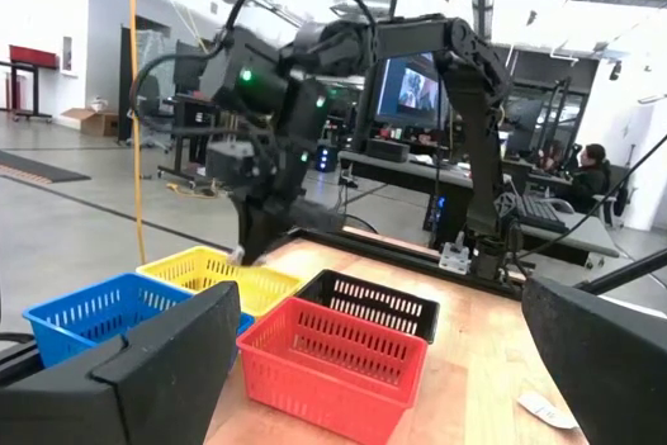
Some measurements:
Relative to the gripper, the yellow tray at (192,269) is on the left.
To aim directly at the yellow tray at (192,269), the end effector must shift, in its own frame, down.
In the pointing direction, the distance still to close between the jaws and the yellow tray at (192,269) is 0.362 metres.
